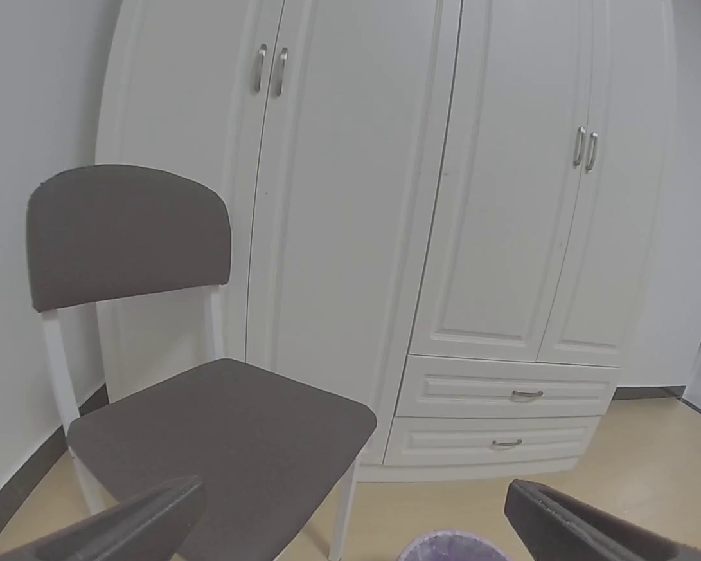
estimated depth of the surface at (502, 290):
32.0 in
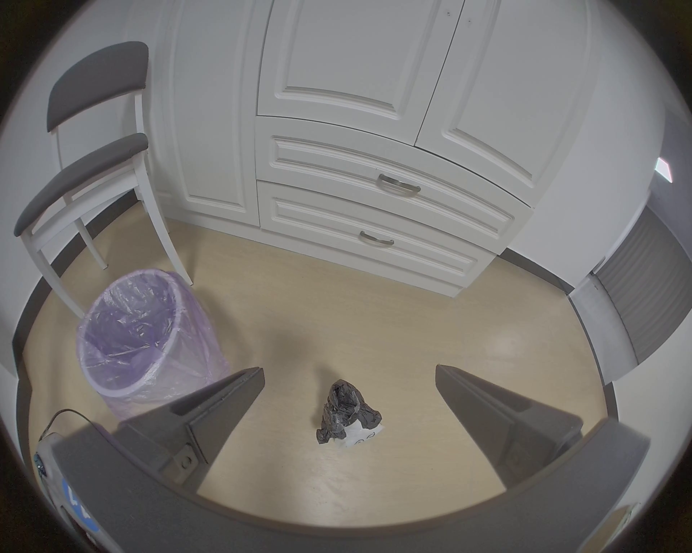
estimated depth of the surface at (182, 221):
26.5 in
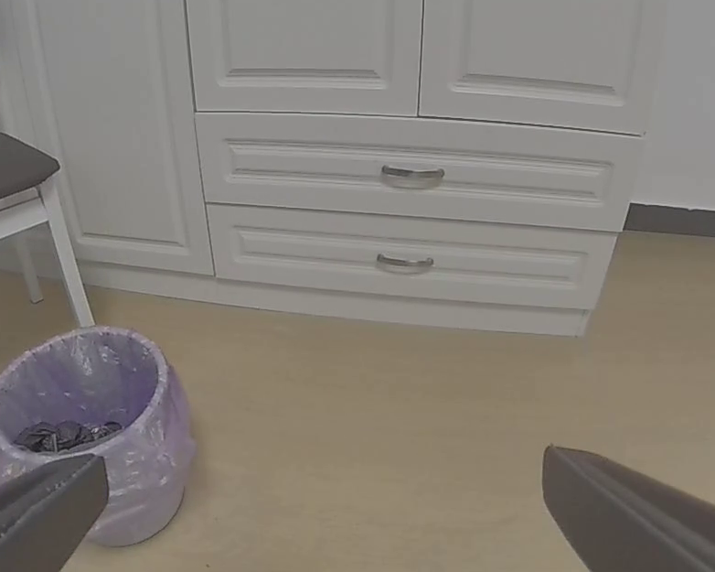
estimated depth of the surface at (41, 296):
40.2 in
